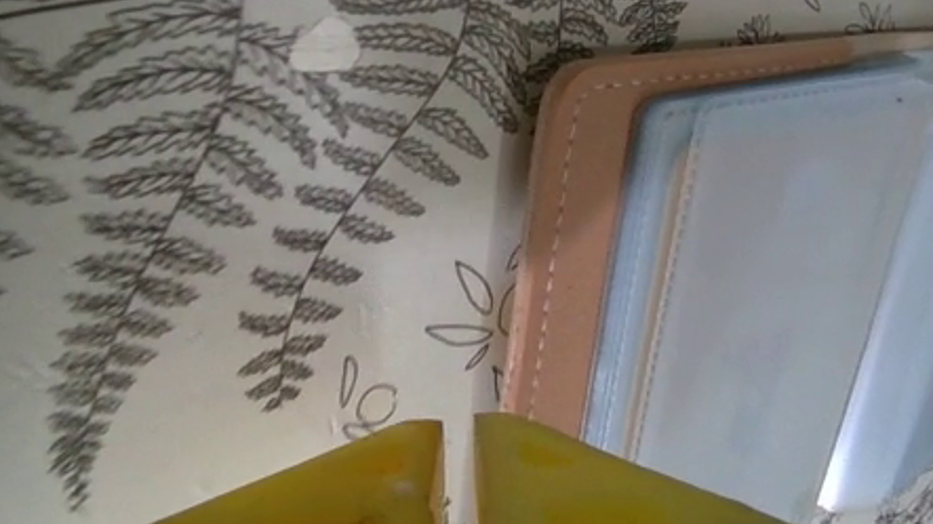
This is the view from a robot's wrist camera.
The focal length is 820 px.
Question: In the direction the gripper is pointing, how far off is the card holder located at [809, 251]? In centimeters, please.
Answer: Approx. 3.7 cm.

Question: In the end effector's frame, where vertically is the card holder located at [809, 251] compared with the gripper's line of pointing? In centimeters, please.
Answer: 0.4 cm up.

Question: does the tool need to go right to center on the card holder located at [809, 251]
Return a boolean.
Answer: True

